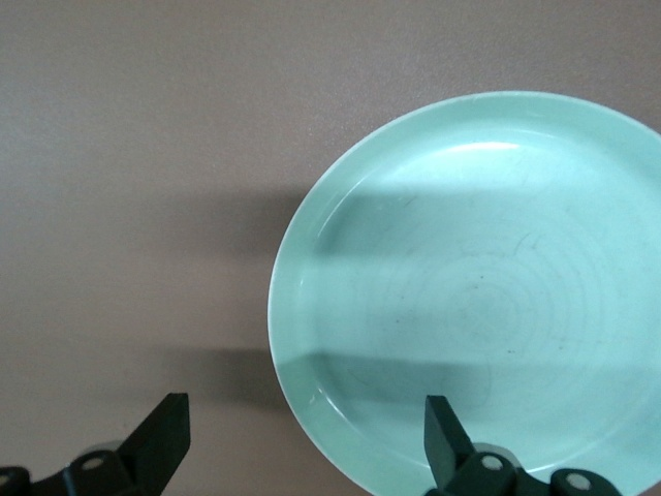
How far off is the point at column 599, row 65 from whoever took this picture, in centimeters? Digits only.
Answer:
15.2
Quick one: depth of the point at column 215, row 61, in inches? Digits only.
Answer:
6.7
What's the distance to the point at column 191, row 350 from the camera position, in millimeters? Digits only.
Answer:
199
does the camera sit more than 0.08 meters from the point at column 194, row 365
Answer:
Yes.
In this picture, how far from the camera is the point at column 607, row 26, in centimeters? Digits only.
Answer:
15.0
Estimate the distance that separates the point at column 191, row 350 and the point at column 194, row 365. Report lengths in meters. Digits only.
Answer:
0.008
